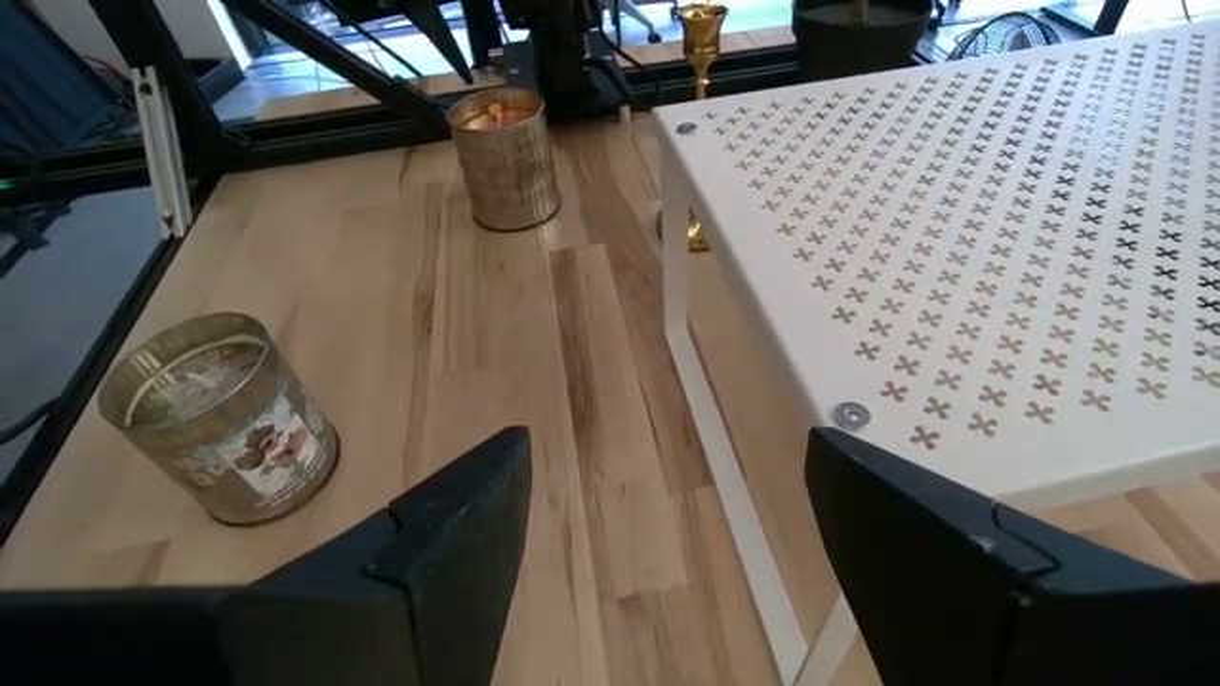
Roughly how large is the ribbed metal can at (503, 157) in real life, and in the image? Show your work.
True size ≈ 11.3 cm
Edge pixels: (490, 91), (518, 229)
Size in pixels = √((518 - 490)² + (229 - 91)²) = 141 px
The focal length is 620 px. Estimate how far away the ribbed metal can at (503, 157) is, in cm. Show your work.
Depth = focal length × true size / size in pixels = 620 × 11.3 / 141 = 49.7 cm
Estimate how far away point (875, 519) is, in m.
0.083
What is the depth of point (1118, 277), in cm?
19.5
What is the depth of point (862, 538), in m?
0.087
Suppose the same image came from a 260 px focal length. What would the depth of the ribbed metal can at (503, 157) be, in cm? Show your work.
Depth = focal length × true size / size in pixels = 260 × 11.3 / 141 = 20.8 cm
